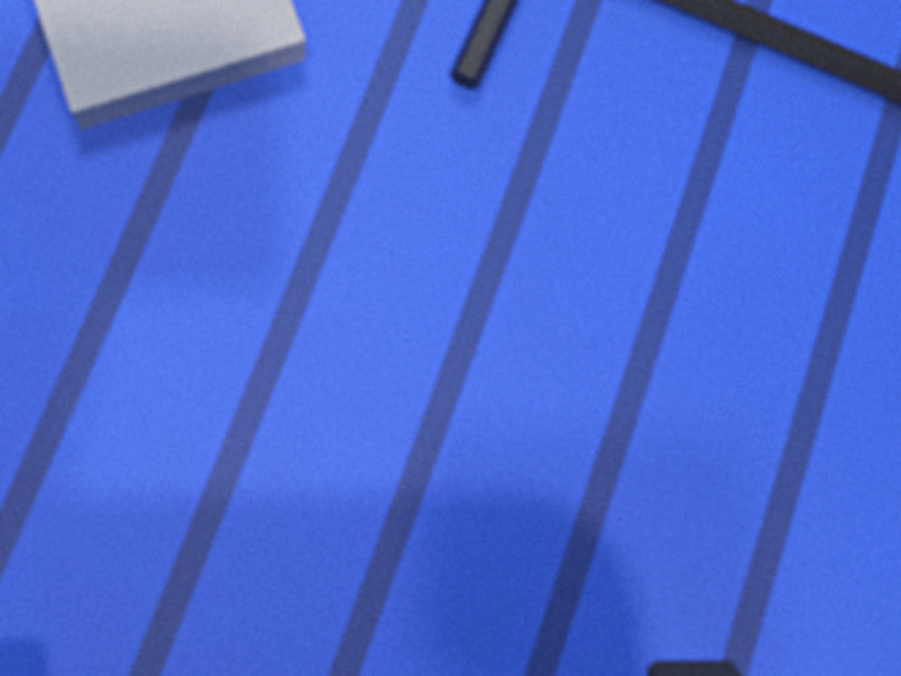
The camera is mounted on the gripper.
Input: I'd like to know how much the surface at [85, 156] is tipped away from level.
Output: 0°
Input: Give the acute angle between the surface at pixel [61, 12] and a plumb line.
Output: 90°
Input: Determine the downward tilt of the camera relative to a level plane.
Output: 76°
